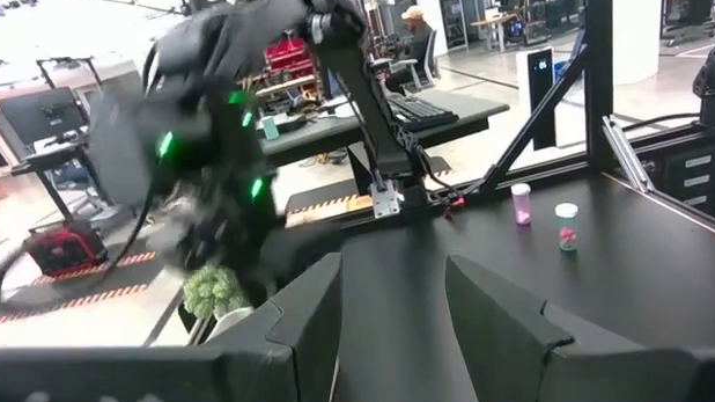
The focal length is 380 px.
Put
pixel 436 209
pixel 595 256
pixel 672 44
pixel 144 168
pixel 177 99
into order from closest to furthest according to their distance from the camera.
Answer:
pixel 144 168
pixel 177 99
pixel 595 256
pixel 436 209
pixel 672 44

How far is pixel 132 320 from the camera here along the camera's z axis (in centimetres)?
222.2

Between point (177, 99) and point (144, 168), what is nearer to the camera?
point (144, 168)

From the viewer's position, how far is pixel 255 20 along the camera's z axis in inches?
12.86

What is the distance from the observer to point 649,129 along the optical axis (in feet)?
2.50

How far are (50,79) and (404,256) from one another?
467.7cm

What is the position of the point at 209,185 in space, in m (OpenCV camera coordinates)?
(-0.120, -0.012, 0.306)

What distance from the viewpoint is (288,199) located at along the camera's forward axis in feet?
10.45

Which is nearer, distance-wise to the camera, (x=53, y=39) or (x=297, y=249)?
(x=297, y=249)

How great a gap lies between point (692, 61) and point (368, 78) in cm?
467.0

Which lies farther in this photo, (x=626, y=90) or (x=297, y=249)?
(x=626, y=90)

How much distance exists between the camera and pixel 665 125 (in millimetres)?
753

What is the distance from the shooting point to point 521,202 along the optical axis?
1.957 feet

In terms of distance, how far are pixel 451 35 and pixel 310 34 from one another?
497.5 centimetres

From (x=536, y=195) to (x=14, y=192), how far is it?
188.38 inches

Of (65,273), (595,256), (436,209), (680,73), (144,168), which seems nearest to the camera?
(144,168)

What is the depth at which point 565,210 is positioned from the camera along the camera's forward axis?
0.51 metres

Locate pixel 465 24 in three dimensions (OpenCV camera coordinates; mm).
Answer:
(1405, -2283, 4834)

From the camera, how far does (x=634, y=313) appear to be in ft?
1.31

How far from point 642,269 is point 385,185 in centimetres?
49.5

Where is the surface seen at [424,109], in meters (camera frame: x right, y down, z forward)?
(0.203, -0.278, 1.139)

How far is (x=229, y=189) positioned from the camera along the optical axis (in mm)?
313

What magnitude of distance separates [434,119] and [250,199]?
0.80 m
